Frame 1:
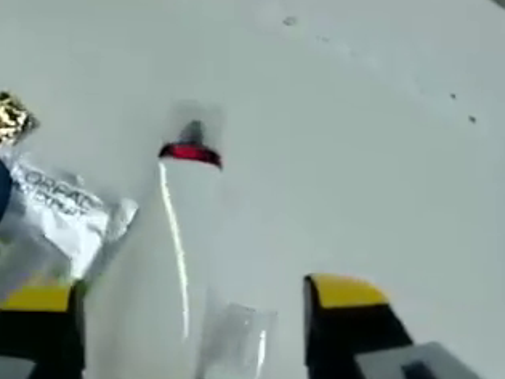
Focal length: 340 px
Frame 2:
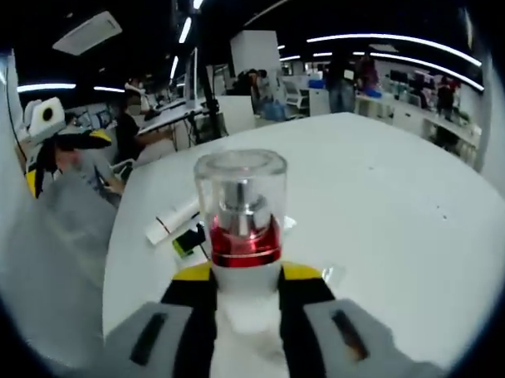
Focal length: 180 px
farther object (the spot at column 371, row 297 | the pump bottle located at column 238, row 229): spot at column 371, row 297
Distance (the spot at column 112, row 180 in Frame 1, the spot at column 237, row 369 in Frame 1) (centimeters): 14.1
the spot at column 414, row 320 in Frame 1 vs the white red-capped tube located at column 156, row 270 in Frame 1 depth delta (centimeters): 3.7
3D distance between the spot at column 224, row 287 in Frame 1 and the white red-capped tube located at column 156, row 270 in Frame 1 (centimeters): 4.8
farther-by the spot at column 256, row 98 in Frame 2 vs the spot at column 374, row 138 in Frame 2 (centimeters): 345.4
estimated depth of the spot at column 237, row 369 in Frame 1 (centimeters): 13.6
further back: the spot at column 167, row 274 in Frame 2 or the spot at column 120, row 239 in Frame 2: spot at column 120, row 239 in Frame 2
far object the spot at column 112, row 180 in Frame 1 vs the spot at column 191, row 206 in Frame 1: spot at column 112, row 180 in Frame 1
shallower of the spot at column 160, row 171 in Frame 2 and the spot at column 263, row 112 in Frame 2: spot at column 160, row 171 in Frame 2
